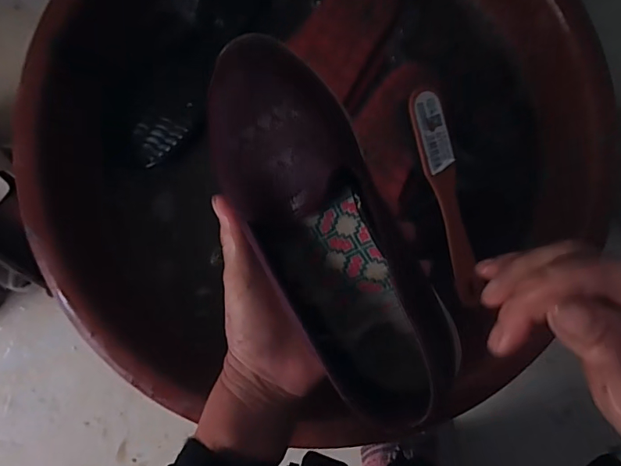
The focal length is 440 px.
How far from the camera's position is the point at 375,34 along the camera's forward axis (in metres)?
0.437

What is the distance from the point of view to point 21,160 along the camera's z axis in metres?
0.390

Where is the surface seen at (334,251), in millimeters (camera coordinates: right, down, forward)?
(16, 11, 272)

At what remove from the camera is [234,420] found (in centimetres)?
26.3

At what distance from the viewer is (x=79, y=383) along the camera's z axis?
536 millimetres

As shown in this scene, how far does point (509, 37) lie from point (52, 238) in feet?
1.529

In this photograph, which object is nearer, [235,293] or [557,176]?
[235,293]

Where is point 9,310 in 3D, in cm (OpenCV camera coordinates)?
(-35.7, 9.2, 54.1)

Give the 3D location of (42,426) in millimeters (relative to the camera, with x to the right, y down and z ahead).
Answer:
(-317, 230, 537)

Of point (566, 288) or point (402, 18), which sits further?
point (402, 18)

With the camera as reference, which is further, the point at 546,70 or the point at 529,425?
the point at 529,425

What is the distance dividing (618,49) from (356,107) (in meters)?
0.382

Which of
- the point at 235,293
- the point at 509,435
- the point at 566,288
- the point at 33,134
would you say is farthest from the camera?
the point at 509,435

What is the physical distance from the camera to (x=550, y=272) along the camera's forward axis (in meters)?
0.165

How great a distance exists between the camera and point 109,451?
53.4cm

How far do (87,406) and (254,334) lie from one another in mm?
376

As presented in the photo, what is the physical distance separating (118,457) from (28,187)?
33.9 cm

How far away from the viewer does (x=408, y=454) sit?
0.473 meters

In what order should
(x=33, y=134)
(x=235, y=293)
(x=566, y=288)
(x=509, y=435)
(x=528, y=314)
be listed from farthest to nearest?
1. (x=509, y=435)
2. (x=33, y=134)
3. (x=235, y=293)
4. (x=528, y=314)
5. (x=566, y=288)

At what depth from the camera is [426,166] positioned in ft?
1.351

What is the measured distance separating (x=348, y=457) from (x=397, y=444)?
0.102 meters

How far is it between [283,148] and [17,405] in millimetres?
506

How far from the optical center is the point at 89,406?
21.06 inches
